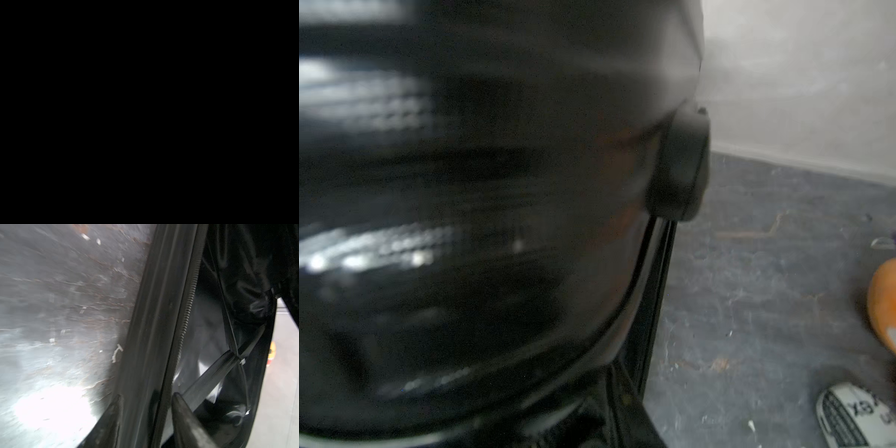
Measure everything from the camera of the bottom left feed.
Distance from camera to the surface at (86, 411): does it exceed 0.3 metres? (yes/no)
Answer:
No
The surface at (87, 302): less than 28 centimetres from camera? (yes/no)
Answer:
Yes
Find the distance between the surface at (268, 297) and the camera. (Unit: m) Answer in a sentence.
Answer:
From the lens, the surface at (268, 297) is about 0.289 metres away.
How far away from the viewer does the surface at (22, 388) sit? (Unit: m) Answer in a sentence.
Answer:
The surface at (22, 388) is at a depth of 0.120 metres.
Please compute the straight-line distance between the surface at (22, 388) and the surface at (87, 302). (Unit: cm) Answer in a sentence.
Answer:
From the surface at (22, 388) to the surface at (87, 302) it is 10.2 centimetres.
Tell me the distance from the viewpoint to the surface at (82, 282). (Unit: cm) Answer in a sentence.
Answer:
Relative to the camera, the surface at (82, 282) sits at a depth of 14.1 centimetres.
